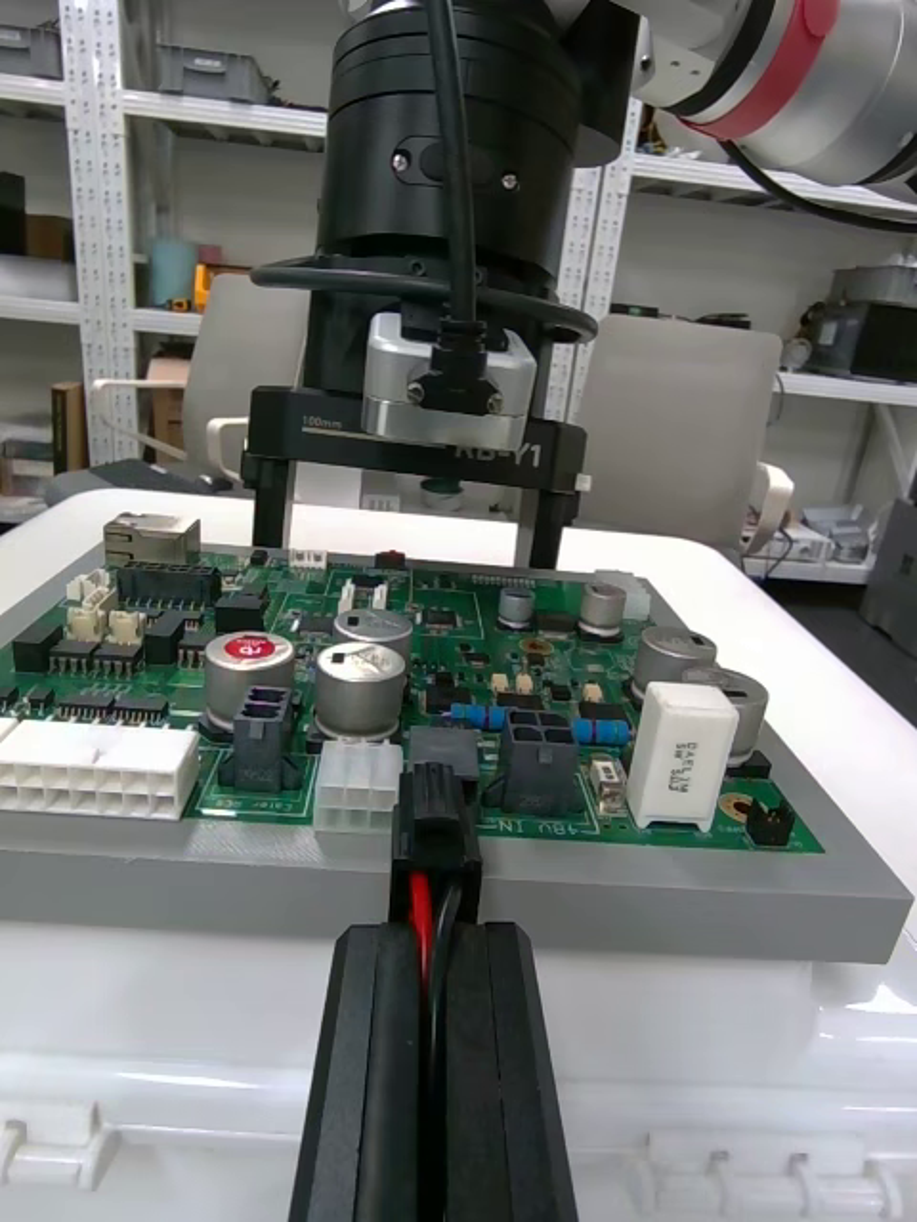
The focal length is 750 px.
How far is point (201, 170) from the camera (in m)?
2.576
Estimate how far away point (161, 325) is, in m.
2.336
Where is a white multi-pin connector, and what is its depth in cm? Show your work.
Pixel: (86, 766)
Opposite edges: (96, 816), (101, 725)
Span in the image = sqrt((101 - 96)^2 + (816 - 725)^2) = 91 px
True span: about 1.6 cm
Depth = focal length * true span / span in the image = 750 * 1.6 / 91 = 13.2 cm
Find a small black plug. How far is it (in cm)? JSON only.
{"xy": [438, 816], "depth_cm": 11.9}
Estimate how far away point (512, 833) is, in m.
0.135
